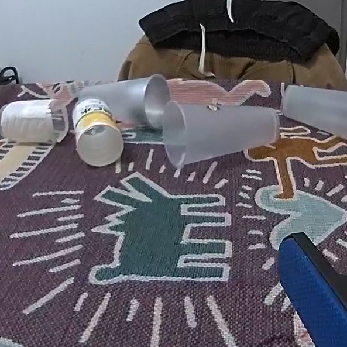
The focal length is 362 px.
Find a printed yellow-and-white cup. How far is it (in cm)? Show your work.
Location: (97, 133)
Opposite edges: (75, 135), (119, 129)
Apparent span = √((119 - 75)² + (135 - 129)²) = 44 px
Actual span ≈ 5.9 cm
Depth = focal length × actual span / apparent span = 362 × 5.9 / 44 = 48.5 cm
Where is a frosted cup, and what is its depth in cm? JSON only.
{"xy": [217, 133], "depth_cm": 44.0}
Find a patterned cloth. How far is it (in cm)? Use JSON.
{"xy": [161, 240], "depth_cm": 35.0}
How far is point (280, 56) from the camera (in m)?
0.74
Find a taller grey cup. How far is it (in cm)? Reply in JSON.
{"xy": [343, 115], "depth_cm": 45.9}
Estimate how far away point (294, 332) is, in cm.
22.9
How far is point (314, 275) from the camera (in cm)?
8.3
